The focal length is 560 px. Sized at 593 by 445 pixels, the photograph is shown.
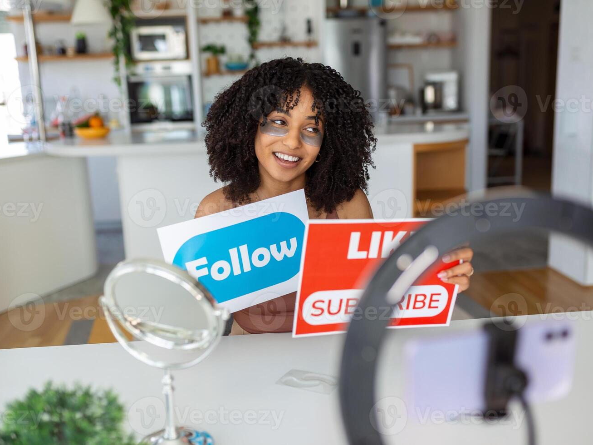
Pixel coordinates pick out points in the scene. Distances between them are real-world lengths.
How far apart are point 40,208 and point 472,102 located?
12.4ft

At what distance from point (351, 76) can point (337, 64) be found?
0.59 ft

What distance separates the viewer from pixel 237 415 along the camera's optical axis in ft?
2.58

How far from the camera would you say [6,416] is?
0.52 m

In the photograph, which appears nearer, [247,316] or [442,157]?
[247,316]

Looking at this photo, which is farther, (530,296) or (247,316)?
(530,296)

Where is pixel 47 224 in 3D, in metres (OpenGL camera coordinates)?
(-1.47, -0.01, -3.33)

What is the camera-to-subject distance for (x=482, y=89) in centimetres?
510

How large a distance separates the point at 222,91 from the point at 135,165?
5.19 ft

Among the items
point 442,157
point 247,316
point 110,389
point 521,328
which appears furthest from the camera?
point 442,157

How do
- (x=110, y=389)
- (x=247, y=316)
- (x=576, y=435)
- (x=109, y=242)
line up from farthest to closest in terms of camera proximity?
(x=109, y=242) > (x=247, y=316) > (x=576, y=435) > (x=110, y=389)

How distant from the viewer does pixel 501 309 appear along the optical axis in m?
2.88

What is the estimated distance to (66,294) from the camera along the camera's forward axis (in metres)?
3.38

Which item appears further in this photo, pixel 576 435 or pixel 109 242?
pixel 109 242

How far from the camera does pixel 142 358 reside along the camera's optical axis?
0.65 metres

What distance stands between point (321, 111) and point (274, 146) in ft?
0.47

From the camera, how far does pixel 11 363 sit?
966 mm

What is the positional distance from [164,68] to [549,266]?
139 inches

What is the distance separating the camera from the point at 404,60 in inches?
227

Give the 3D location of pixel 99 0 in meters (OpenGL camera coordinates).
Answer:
(-1.38, 1.55, -3.93)

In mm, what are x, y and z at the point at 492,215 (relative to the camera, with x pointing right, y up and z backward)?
(124, 5, -354)

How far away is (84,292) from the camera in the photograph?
3387 mm

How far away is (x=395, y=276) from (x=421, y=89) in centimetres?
560
